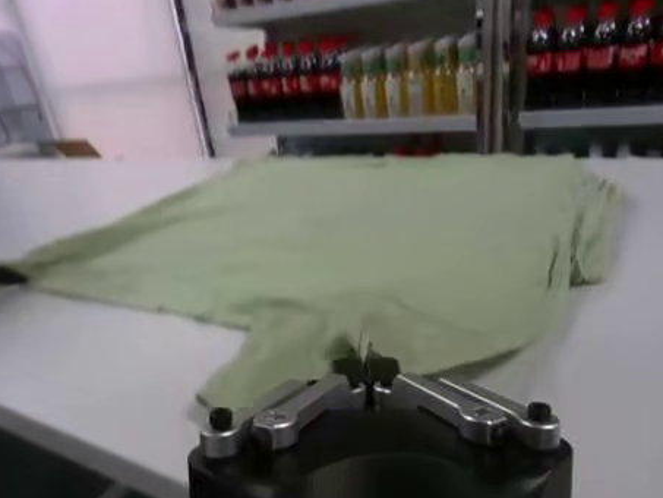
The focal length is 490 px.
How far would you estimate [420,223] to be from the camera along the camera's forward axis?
493 mm

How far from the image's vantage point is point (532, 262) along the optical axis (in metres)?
0.382

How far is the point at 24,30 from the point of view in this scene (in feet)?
9.438

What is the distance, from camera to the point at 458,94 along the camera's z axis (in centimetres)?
134.3

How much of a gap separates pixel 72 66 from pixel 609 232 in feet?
10.209

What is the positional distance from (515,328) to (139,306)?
0.303 metres

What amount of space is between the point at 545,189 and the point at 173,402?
0.435 metres

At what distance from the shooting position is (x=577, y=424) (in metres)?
0.242

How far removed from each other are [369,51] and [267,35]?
653 mm

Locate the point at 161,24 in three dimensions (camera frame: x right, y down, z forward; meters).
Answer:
(-0.819, -1.083, 2.395)

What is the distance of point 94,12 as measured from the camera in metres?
2.568

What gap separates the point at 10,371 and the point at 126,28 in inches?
102.04

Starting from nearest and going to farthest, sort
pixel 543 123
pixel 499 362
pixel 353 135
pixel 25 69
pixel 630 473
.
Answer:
1. pixel 630 473
2. pixel 499 362
3. pixel 543 123
4. pixel 353 135
5. pixel 25 69

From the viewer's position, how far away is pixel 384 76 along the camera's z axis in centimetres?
144.5

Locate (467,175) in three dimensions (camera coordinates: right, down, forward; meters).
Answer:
(0.175, -0.095, 0.619)

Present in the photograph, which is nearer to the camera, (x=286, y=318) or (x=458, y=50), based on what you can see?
(x=286, y=318)

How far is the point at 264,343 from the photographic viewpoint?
12.75 inches

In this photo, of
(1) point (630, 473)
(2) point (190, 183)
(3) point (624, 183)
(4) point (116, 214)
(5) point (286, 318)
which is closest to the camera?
(1) point (630, 473)

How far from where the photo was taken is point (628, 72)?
3.746 feet

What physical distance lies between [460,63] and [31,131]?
117.42 inches

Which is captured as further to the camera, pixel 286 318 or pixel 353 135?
pixel 353 135

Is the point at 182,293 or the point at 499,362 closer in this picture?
the point at 499,362

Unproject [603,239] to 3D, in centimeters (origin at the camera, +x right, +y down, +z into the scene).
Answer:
(23.9, -0.8, 41.4)
